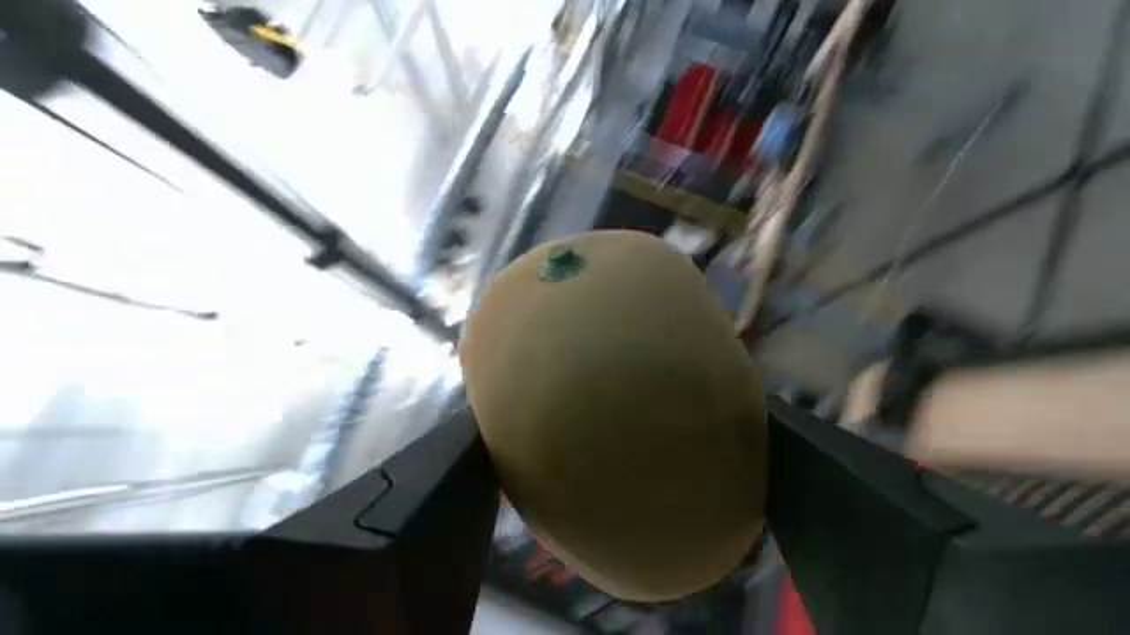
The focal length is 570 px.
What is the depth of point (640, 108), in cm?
548.4
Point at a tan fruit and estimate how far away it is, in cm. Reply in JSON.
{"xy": [615, 415], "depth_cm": 8.0}
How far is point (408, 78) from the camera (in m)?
3.486
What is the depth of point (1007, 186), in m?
2.334
